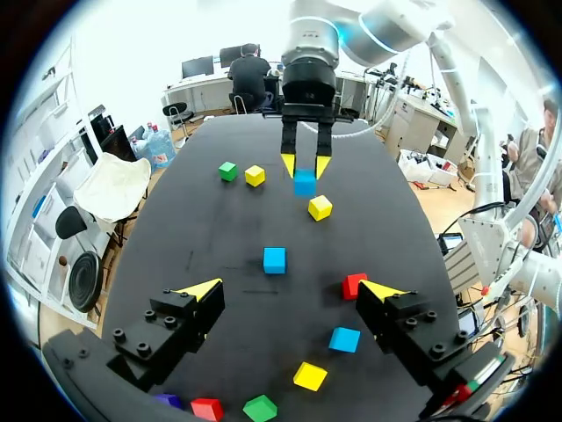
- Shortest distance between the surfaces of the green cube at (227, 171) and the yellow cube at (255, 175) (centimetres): 3.0 cm
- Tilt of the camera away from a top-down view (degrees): 40 degrees
